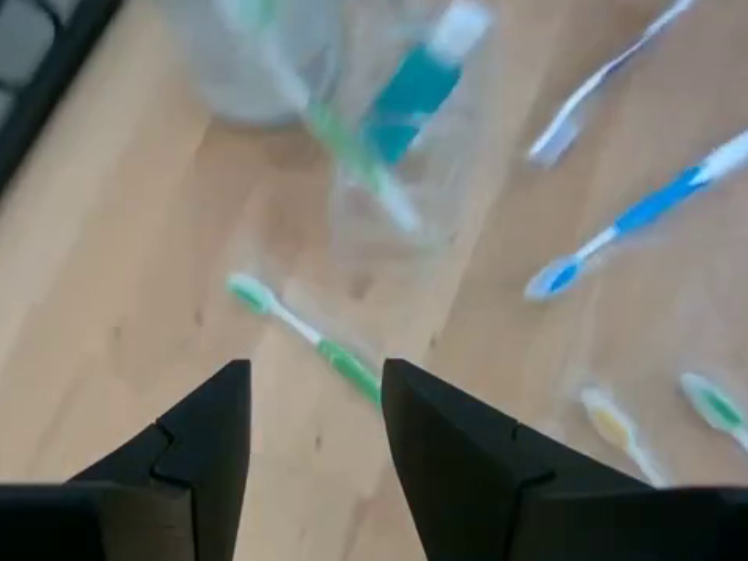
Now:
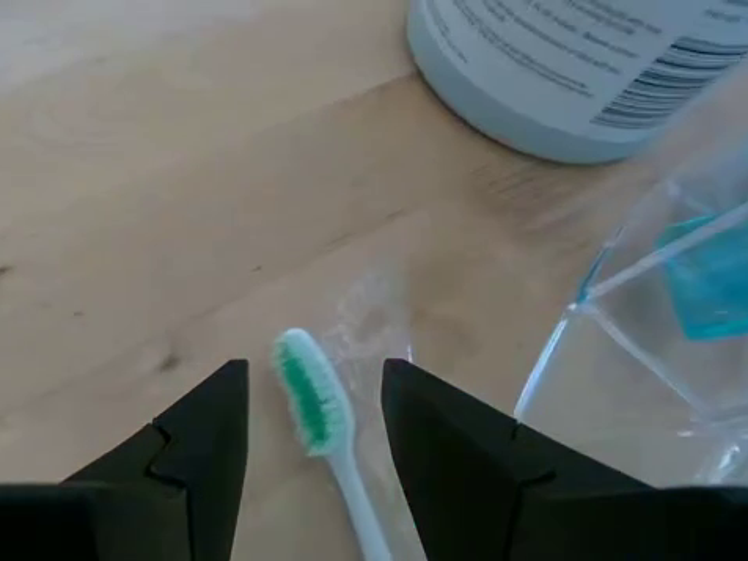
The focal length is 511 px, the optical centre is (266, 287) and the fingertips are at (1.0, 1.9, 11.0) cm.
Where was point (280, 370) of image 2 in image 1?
[235, 294]
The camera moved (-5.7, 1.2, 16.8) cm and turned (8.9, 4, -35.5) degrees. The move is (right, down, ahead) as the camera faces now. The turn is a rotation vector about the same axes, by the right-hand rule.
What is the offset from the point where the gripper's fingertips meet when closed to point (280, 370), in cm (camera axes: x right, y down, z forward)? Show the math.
In image 1: (235, 294)
Lens distortion: small
With the camera's turn undone = (235, 294) rotated by (-8.9, -4, 35.5) degrees = (178, 339)
Disparity in x = 178 - 280 = -102 px
Pixels from centre = 178 - 266 = -88 px
Depth = (focal length * move right - pixels from centre * move ahead) / disparity = (511 * (-5.7) - (-88) * 16.8) / (-102) = (-2912.7 - (-1478.4)) / (-102) = -1434.3 / (-102) = 14.1 cm
Right of the camera = (x - centre x) * depth / focal length = (280 - 266) * 14.1 / 511 = 0.4 cm
Down from the camera = (y - centre y) * depth / focal length = (370 - 287) * 14.1 / 511 = 2.3 cm
From the fingertips = (right, down, depth) - fingertips = (0.4, 2.3, 14.1) - (1.0, 1.9, 11.0) = (-0.6, 0.4, 3.1) cm
Between the fingers? no
